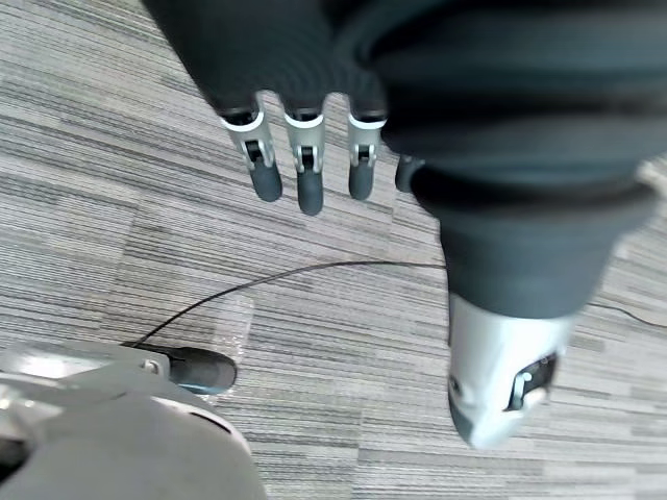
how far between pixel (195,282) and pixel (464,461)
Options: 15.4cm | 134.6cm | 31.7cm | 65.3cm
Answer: 65.3cm
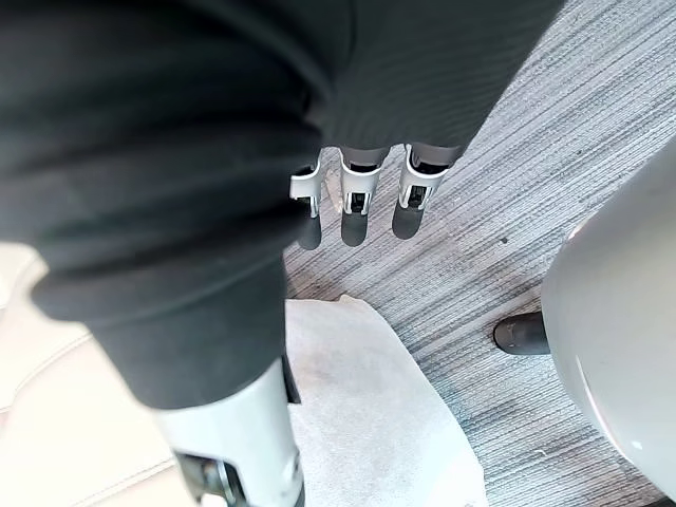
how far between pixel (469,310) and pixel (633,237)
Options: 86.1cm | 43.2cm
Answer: 43.2cm
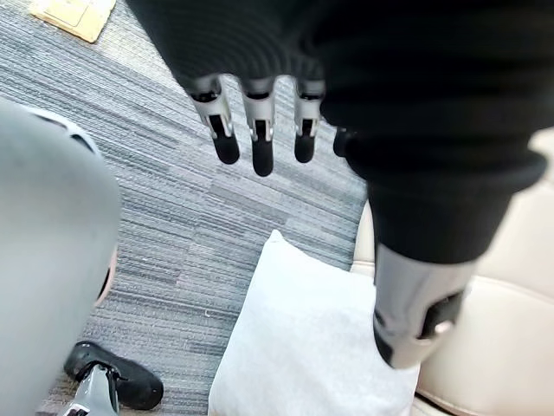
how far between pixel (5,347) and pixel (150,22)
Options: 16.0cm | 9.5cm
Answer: 16.0cm
